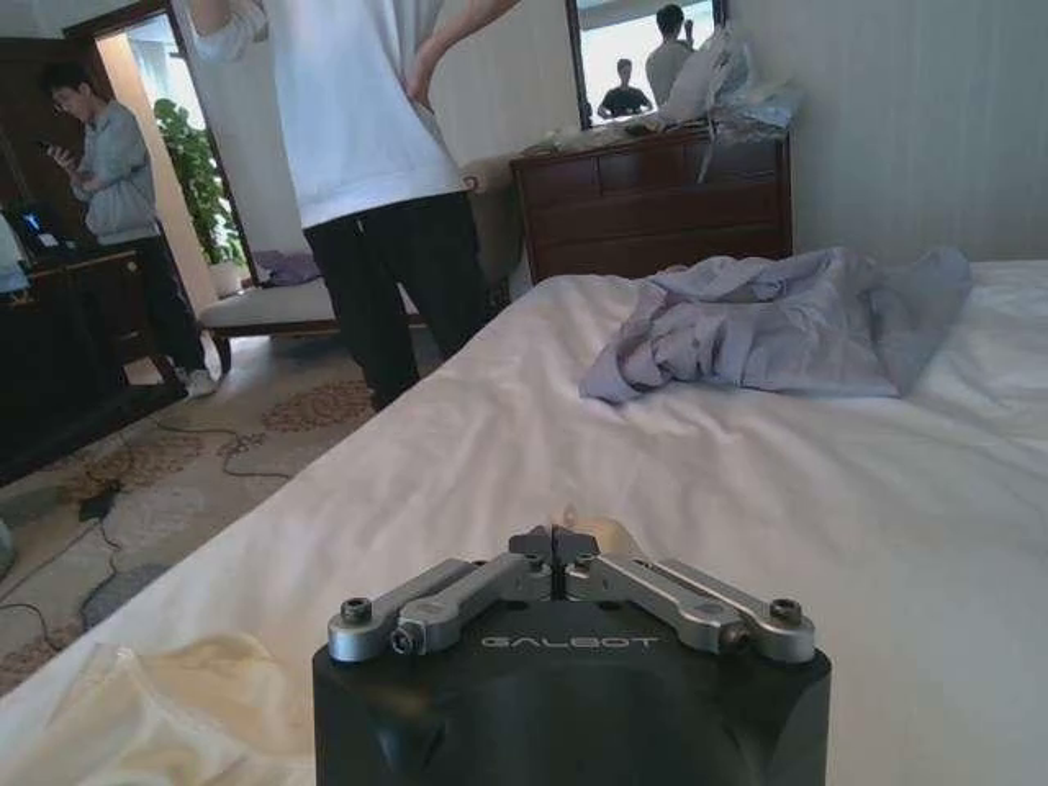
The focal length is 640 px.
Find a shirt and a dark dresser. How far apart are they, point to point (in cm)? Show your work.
Shirt: at (667, 58), depth ≈ 284.3 cm
Dark dresser: at (627, 212), depth ≈ 275.6 cm
Gap in the image plane ≈ 74.3 cm
Depth gap = 284.3 - 275.6 = 8.7 cm
Distance = √(gap in the image plane² + depth gap²) = √(74.3² + 8.7²) = 74.8 cm
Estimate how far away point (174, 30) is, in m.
3.737
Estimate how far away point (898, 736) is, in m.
0.347
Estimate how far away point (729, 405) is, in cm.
76.5
